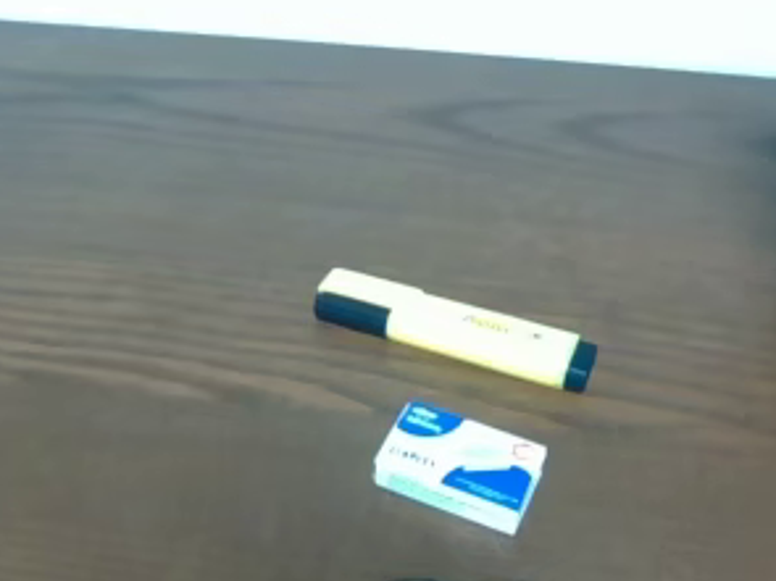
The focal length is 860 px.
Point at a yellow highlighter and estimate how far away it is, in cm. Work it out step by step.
Location: (364, 303)
Endpoints: (320, 290), (590, 368)
Size in pixels = √((590 - 320)² + (368 - 290)²) = 281 px
Actual size ≈ 11.4 cm
Distance from the camera = focal length × actual size / size in pixels = 860 × 11.4 / 281 = 34.9 cm
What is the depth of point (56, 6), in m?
0.58
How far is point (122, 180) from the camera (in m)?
0.44
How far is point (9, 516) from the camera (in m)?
0.28
